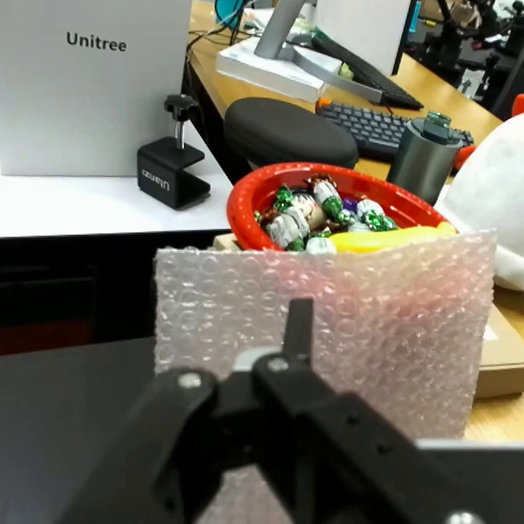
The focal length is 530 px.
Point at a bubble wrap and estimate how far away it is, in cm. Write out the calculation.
Position in the image: (396, 327)
Opposite edges: (156, 334), (482, 334)
Span in pixels = 482 - 156 = 326 px
Real span ≈ 18.9 cm
Distance = focal length * real span / span in pixels = 530 * 18.9 / 326 = 30.7 cm
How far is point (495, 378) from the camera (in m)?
0.502
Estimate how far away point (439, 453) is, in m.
0.095
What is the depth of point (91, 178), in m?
0.814
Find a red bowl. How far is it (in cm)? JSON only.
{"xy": [243, 209], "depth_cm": 32.0}
